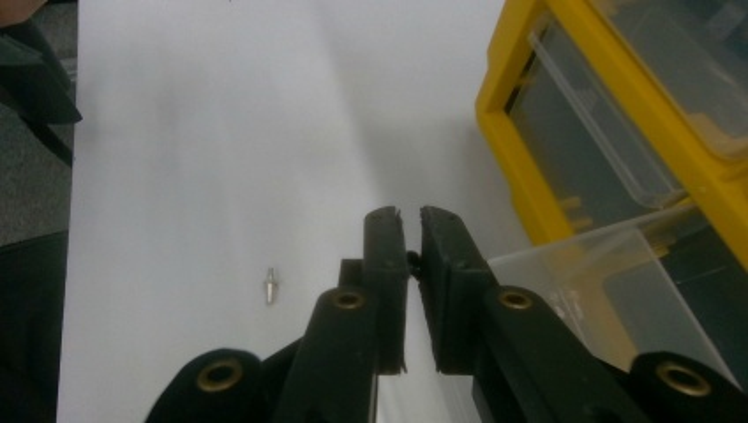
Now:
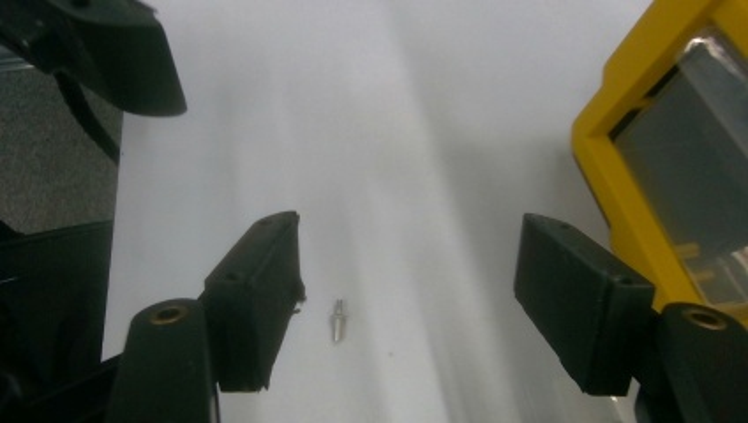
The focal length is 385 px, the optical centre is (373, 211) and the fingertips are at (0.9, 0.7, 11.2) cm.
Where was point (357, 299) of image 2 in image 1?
[287, 266]
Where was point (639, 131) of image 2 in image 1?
[524, 105]
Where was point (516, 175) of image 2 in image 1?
[430, 153]
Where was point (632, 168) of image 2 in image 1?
[523, 137]
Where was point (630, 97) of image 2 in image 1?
[509, 77]
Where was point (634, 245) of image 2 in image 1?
[527, 203]
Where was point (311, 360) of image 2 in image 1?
[247, 321]
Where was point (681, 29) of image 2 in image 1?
[527, 14]
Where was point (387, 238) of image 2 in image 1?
[313, 214]
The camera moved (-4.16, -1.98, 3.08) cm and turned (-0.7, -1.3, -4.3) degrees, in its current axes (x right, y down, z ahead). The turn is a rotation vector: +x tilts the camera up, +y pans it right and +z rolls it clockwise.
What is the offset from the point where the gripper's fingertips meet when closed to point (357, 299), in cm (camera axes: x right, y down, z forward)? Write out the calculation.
Match in image 1: (287, 266)
Lens distortion: small
With the camera's turn undone = (287, 266) rotated by (0.7, 1.3, 4.3) degrees = (293, 255)
Parallax in x = 293 − 357 = -64 px
Pixels from centre = 293 − 373 = -80 px
Depth = (focal length × move right − pixels from centre × move ahead) / parallax = (385 × (-4.16) − (-80) × 3.08) / (-64) = (-1601.6 − (-246.4)) / (-64) = -1355.2 / (-64) = 21.2 cm
Right of the camera = (x − centre x) × depth / focal length = (357 − 373) × 21.2 / 385 = -0.9 cm
Down from the camera = (y − centre y) × depth / focal length = (299 − 211) × 21.2 / 385 = 4.8 cm
From the fingertips = (right, down, depth) − fingertips = (-0.9, 4.8, 21.2) − (0.9, 0.7, 11.2) = (-1.8, 4.1, 10.0) cm
Between the fingers? no
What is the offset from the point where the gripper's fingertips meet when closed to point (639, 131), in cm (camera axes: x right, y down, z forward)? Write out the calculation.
Match in image 1: (524, 105)
Lens distortion: small
With the camera's turn undone = (524, 105) rotated by (0.7, 1.3, 4.3) degrees = (543, 111)
Parallax in x = 543 − 639 = -96 px
Pixels from centre = 543 − 373 = 170 px
Depth = (focal length × move right − pixels from centre × move ahead) / parallax = (385 × (-4.16) − 170 × 3.08) / (-96) = (-1601.6 − 523.6) / (-96) = -2125.2 / (-96) = 22.1 cm
Right of the camera ≈ 15.5 cm
Down from the camera ≈ -4.7 cm
From the fingertips = (right, down, depth) − fingertips = (15.5, -4.7, 22.1) − (0.9, 0.7, 11.2) = (14.6, -5.4, 10.9) cm
Between the fingers? no
